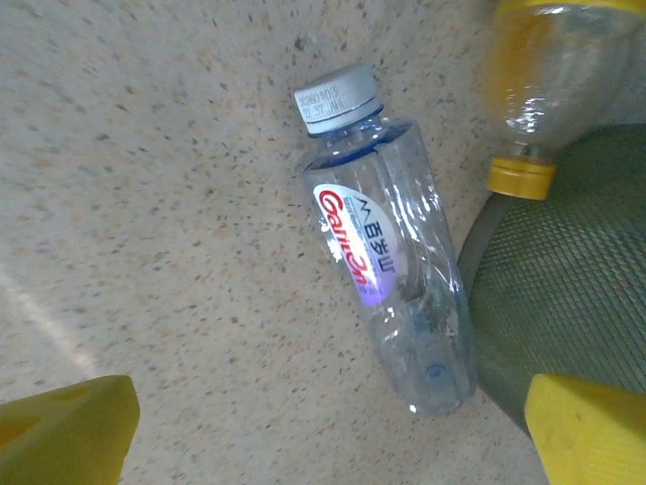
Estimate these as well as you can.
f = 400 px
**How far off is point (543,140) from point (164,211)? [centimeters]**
Approximately 19cm.

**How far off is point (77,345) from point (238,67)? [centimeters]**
Approximately 14cm.

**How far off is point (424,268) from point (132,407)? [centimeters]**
Approximately 13cm.

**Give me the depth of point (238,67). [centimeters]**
Estimated at 17cm.

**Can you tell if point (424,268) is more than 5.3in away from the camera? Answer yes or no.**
yes

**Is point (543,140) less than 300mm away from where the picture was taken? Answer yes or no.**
yes

